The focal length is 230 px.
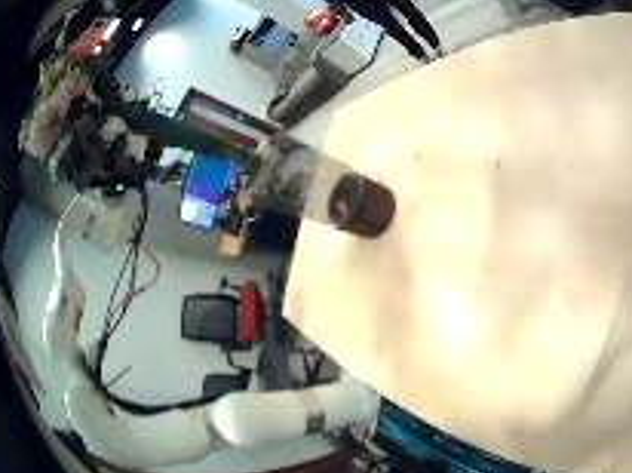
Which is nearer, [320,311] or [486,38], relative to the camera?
[320,311]

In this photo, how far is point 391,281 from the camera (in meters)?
0.40

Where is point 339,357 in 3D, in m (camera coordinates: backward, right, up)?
(-0.489, 0.036, -0.270)

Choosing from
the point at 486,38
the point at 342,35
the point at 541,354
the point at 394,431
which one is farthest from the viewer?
the point at 342,35

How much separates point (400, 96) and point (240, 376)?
1.78 metres

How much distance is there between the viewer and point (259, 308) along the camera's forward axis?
1.87 m

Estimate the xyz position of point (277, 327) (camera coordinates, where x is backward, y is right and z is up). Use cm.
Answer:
(-238.3, -43.0, -91.5)

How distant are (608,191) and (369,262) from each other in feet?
1.39

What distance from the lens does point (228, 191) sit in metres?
1.91

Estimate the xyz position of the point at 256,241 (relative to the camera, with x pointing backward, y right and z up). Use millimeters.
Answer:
(-2373, -597, -47)

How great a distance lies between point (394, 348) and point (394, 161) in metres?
0.38

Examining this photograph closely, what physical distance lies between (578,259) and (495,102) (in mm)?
296

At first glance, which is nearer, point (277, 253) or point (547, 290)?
point (547, 290)

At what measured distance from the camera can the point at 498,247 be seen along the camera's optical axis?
0.24 metres

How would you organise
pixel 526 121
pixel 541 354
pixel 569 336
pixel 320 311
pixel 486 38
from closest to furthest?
pixel 569 336 → pixel 541 354 → pixel 526 121 → pixel 320 311 → pixel 486 38

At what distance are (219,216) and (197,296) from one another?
2.437 ft

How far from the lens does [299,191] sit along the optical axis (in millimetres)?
354

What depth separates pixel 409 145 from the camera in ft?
1.43

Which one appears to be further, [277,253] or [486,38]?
[277,253]

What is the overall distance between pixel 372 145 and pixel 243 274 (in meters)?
2.42

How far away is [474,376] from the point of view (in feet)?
0.76

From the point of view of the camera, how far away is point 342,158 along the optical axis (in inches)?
26.55

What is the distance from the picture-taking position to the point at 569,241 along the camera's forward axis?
15.7cm
